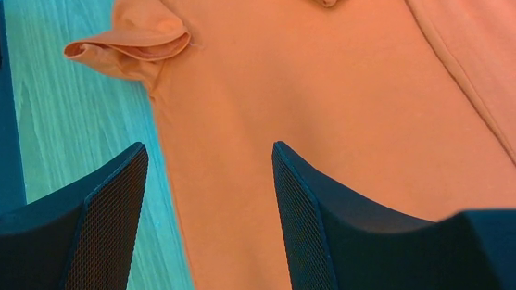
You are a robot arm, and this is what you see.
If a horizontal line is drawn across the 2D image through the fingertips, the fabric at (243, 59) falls above it.
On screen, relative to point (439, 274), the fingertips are higher.
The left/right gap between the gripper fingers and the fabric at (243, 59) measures 0.027 m right.
